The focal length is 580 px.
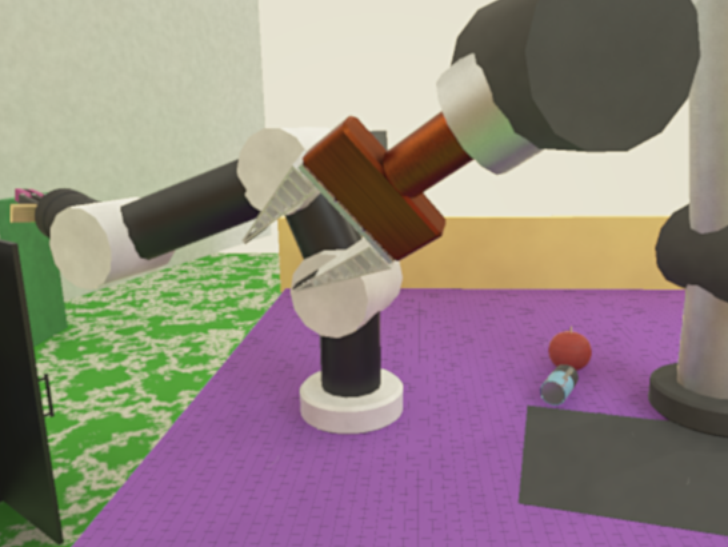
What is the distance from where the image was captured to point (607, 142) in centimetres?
32.8

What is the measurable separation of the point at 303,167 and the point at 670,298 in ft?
3.227

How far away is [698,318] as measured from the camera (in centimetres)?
66.9

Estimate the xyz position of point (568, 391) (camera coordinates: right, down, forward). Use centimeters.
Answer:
(26.0, 14.9, 73.6)

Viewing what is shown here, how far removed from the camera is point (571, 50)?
0.311m

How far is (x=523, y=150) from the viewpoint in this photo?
0.381m

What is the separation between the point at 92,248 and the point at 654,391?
693mm

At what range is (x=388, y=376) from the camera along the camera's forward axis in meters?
0.752

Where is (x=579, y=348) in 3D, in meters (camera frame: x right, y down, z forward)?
(0.302, 0.105, 0.810)

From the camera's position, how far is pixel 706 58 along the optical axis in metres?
0.592

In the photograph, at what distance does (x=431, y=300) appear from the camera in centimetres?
119.2

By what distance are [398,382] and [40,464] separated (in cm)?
128.6

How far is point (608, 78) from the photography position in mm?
319

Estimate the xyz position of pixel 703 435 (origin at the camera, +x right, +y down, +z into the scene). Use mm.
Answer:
(387, 184, 657)

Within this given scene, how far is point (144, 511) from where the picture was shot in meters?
0.559
